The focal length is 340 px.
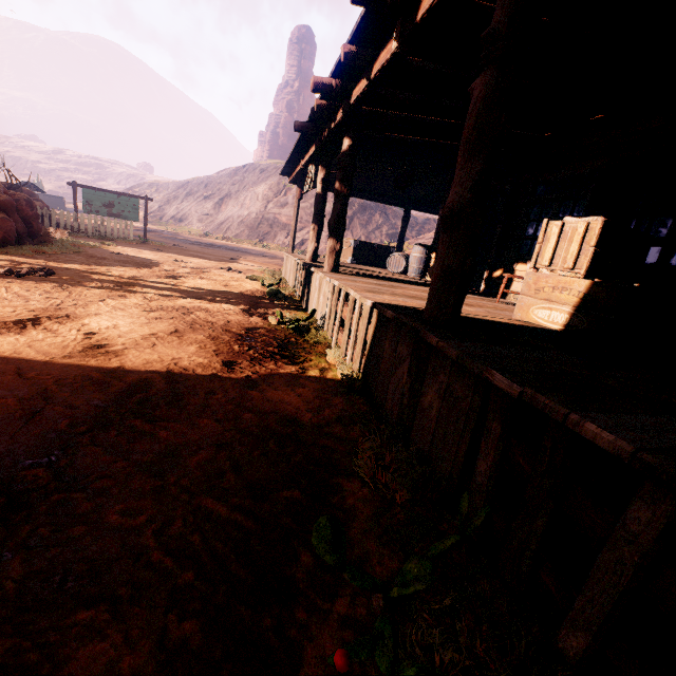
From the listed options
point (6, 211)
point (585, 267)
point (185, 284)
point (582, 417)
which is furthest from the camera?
point (6, 211)

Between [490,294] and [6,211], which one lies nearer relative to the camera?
[490,294]

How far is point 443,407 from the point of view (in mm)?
2287

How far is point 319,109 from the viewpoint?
5438 mm

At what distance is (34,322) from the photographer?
4.02 m

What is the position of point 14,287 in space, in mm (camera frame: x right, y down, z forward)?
(-5141, -797, 5367)

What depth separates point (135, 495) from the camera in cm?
182

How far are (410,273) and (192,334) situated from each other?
24.1 ft

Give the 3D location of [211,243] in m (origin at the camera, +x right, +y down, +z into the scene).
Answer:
(-10.80, -8.09, 28.92)

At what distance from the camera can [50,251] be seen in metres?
9.22

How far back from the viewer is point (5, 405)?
240 cm

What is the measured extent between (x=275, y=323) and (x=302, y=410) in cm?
305

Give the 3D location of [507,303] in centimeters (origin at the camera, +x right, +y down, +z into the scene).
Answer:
(312, -63, 623)

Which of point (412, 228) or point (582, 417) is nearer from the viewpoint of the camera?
point (582, 417)

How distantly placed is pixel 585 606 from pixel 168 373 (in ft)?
11.0

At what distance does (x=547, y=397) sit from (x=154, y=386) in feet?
9.82

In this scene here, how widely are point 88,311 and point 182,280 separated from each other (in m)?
4.08

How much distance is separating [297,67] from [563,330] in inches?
3436

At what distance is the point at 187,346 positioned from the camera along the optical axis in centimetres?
411

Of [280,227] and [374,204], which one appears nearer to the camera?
[280,227]

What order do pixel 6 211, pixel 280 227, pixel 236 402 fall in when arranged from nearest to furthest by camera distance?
pixel 236 402
pixel 6 211
pixel 280 227

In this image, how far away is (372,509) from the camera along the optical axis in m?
2.01

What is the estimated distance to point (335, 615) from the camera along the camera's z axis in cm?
140
